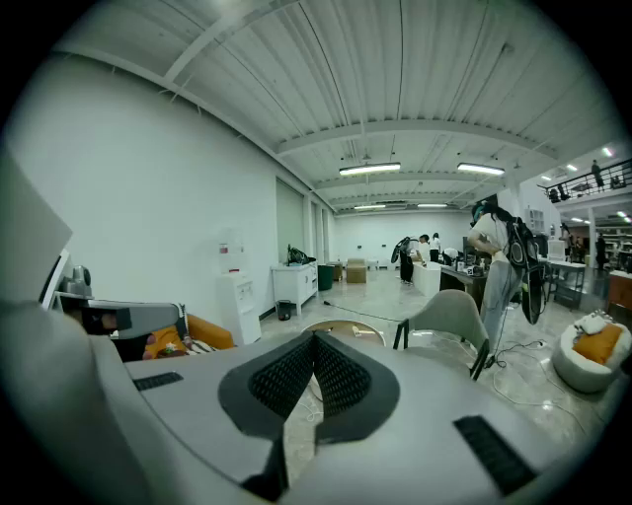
measured distance the spot at (296, 147) to the table at (341, 326):
8.4 feet
less depth (the table at (341, 326) vs the spot at (298, 326)):
the table at (341, 326)
the spot at (435, 224) z distance from camera:
15.3 feet
